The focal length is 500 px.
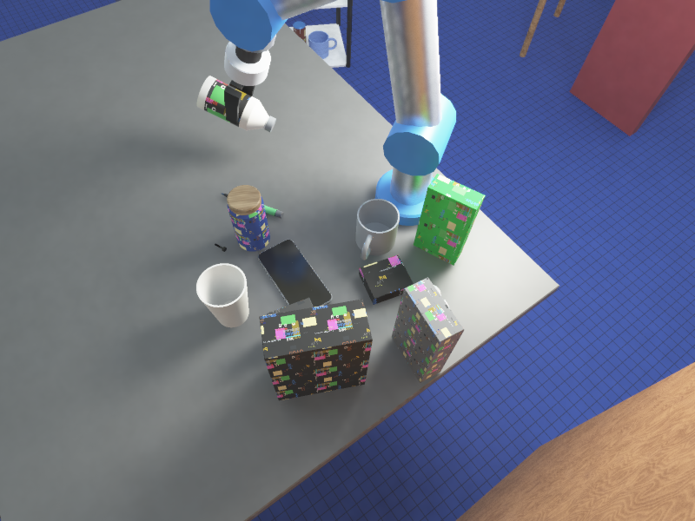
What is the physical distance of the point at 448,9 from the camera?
7.947 feet

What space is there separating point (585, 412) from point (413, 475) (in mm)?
538

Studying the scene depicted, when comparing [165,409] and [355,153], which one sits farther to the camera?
[355,153]

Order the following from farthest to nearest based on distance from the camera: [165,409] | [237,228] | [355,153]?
[355,153], [237,228], [165,409]

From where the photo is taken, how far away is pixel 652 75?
5.914 feet

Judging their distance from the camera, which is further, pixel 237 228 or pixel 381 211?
pixel 381 211

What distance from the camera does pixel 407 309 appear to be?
2.449ft

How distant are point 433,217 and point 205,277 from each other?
1.336ft

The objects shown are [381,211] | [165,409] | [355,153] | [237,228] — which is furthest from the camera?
[355,153]

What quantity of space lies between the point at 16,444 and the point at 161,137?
0.67 metres

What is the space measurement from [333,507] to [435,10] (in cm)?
116.6

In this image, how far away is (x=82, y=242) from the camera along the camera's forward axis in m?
0.97

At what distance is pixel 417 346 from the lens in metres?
0.78

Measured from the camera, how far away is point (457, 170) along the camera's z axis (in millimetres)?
1890

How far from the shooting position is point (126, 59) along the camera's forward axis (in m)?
1.25

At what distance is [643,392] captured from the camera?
2.940 ft

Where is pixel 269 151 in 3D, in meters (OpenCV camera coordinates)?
(-0.173, -0.242, 1.104)

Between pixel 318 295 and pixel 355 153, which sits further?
pixel 355 153

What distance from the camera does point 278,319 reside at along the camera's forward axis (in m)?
0.68

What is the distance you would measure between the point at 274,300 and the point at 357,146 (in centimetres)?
42.0

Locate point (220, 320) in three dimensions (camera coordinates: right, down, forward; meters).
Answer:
(-0.221, 0.105, 0.862)

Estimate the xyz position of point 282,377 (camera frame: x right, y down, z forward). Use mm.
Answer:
(-94, 170, 725)

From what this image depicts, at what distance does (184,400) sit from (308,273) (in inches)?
12.10
